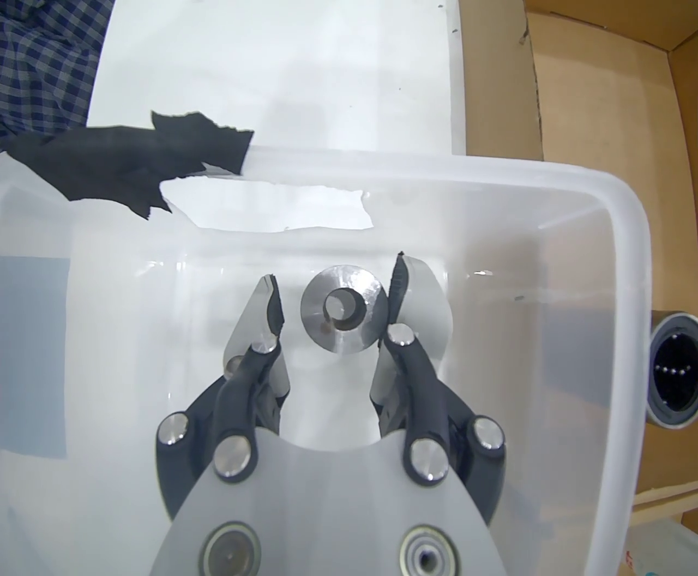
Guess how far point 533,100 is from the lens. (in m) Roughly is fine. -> 0.10
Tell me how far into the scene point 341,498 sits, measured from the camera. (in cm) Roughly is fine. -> 5
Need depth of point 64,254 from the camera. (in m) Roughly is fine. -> 0.15
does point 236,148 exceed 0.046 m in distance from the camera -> Yes.
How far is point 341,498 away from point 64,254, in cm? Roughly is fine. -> 21
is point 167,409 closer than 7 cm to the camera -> No.
